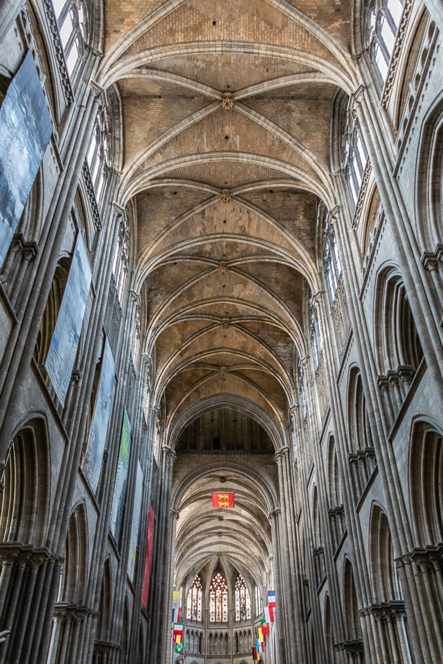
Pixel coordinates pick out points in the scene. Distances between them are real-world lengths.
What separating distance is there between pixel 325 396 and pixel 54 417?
1272cm

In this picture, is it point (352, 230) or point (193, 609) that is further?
point (193, 609)

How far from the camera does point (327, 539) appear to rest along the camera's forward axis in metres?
20.9

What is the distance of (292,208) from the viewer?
2477cm

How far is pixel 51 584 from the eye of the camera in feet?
38.0

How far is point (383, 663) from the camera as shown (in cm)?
1405

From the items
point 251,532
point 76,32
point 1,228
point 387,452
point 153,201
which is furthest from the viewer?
point 251,532

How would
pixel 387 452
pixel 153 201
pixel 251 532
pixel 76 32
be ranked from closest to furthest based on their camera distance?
pixel 387 452 → pixel 76 32 → pixel 153 201 → pixel 251 532

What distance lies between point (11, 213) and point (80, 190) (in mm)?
5807

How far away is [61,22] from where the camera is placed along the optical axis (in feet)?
48.0

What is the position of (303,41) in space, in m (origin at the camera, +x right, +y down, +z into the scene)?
(2.45, -8.70, 17.89)

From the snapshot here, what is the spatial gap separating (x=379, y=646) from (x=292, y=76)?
16.5 meters

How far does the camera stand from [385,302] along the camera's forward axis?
583 inches

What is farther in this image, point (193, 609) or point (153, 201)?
point (193, 609)

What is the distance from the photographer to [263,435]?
42.4 metres

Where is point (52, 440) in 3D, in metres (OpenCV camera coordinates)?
(-3.47, 2.24, 12.30)

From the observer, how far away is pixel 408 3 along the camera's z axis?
42.2ft

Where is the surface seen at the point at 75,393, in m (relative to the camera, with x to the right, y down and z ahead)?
(-3.47, 1.47, 14.27)

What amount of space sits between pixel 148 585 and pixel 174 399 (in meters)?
11.8

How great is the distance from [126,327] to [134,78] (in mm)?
8488

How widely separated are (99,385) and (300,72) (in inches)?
458

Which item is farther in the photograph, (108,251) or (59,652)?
(108,251)

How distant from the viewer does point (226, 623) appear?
2213 inches
